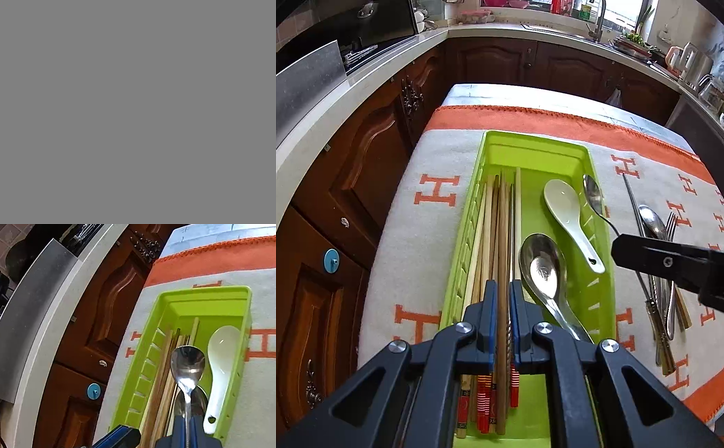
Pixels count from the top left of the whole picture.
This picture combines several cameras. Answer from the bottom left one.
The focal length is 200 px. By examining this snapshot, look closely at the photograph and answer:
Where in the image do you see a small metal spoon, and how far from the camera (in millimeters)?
(187, 362), 137 millimeters

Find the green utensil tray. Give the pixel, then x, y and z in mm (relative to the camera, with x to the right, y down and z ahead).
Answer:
(134,373), at (-4, 42, 222)

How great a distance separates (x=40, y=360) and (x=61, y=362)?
59mm

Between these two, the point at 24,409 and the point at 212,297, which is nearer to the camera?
the point at 212,297

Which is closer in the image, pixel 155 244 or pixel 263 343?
pixel 263 343

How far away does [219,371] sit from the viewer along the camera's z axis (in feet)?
0.60

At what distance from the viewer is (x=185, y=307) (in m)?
0.25

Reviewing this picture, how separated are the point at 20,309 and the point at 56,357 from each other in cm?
12.6

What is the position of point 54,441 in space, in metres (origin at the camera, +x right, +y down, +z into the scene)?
(-0.186, 0.203, 0.345)

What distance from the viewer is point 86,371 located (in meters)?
0.42

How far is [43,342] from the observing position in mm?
334

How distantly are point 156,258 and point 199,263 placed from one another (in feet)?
1.05

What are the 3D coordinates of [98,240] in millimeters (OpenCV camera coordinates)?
(-104, -225, 430)

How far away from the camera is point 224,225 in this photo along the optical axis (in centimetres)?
34.1

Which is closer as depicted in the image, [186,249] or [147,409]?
[147,409]

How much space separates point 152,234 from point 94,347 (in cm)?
41.5

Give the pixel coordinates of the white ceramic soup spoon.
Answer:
[220, 366]

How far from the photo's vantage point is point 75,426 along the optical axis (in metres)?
0.39

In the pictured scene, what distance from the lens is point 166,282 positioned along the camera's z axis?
336 mm

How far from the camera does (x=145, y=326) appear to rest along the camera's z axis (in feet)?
0.78
